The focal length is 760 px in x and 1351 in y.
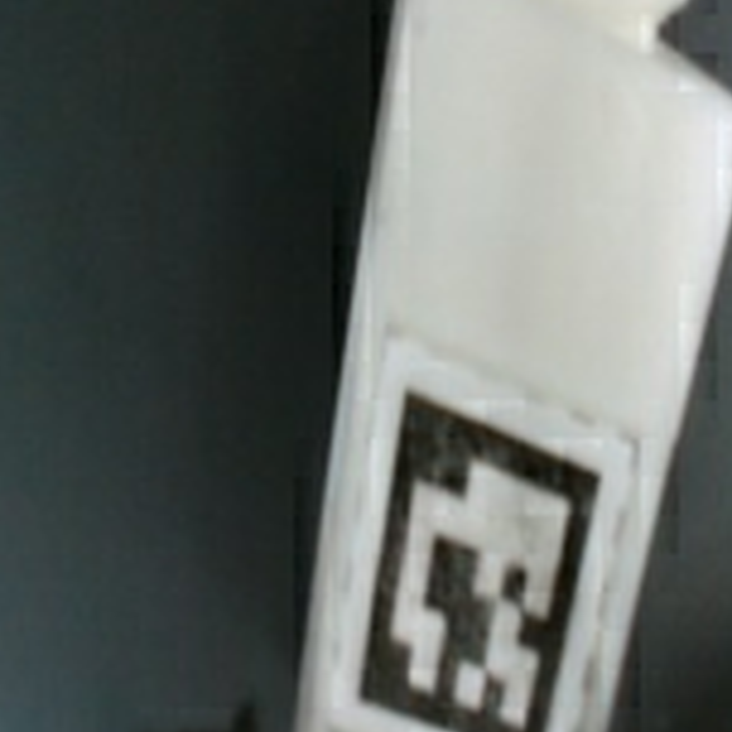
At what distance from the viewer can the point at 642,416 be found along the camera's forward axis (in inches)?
3.05

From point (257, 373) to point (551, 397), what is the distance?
42 mm

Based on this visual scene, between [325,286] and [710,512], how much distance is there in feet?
0.188

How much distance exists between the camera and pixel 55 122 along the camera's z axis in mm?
98

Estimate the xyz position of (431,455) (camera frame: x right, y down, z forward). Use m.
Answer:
(0.007, 0.005, 0.079)

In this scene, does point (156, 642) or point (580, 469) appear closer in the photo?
point (580, 469)

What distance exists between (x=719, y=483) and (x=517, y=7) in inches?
2.26

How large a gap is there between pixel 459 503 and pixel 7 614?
7.0cm

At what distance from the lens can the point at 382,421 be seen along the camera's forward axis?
79mm

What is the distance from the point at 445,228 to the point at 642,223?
2.0 cm

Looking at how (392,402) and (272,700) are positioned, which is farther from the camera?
(272,700)

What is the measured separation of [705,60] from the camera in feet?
0.305

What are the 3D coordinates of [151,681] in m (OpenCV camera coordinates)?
(-0.031, 0.026, 0.113)

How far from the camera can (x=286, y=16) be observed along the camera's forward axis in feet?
0.308

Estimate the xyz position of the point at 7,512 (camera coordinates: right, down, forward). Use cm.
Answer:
(-4.9, 1.1, 10.9)

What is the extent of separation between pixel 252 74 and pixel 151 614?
4.6cm

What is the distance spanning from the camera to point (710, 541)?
0.106m

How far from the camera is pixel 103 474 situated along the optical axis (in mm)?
107

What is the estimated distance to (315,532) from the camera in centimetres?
10.8

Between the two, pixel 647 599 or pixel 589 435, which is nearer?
pixel 589 435

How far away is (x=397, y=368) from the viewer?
3.06 inches
